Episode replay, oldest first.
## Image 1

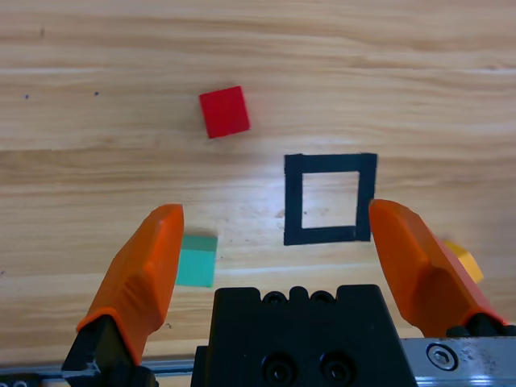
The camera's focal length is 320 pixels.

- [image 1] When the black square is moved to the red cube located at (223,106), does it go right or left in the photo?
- Left
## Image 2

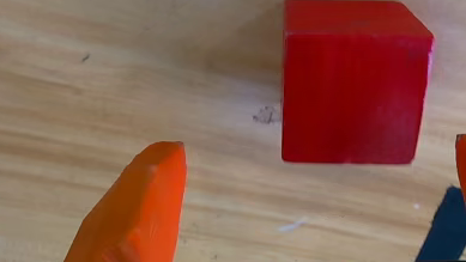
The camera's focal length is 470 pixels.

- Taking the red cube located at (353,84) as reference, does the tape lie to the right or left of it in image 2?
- Right
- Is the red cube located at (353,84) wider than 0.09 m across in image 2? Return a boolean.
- False
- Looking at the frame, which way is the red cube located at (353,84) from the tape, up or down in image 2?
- Up
